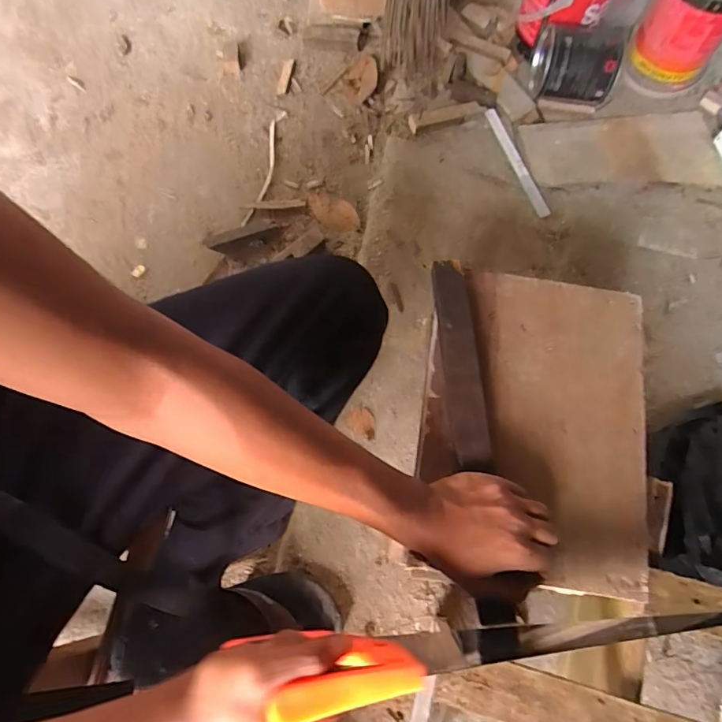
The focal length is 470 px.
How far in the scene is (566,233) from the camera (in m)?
0.80

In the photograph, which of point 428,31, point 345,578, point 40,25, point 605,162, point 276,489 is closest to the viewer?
point 276,489

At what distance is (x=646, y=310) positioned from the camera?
2.454 ft

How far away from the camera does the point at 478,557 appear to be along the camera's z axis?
0.37m

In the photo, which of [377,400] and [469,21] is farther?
[469,21]

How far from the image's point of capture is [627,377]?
48.4 centimetres

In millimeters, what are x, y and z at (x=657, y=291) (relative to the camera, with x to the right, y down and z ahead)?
(481, -111, 765)

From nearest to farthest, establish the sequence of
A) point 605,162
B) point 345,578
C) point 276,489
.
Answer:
point 276,489
point 345,578
point 605,162

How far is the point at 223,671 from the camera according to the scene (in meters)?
0.28

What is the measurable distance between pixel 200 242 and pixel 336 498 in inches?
25.24

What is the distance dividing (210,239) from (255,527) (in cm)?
50.6

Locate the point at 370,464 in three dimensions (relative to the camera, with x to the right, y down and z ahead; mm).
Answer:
(8, 81, 362)

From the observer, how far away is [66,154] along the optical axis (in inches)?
36.99

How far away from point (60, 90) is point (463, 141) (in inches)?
30.34

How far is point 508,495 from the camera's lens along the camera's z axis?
39.1 cm

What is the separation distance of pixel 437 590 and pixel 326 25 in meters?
1.06

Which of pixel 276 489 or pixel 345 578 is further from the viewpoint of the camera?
pixel 345 578

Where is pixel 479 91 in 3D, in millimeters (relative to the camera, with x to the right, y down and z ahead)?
(223, -502, 912)

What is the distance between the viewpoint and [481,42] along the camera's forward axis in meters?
0.93

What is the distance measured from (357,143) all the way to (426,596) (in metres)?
0.78

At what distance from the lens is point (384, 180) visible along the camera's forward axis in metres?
0.85

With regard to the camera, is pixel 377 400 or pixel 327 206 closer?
pixel 377 400

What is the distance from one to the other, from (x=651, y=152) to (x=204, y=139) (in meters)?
0.81
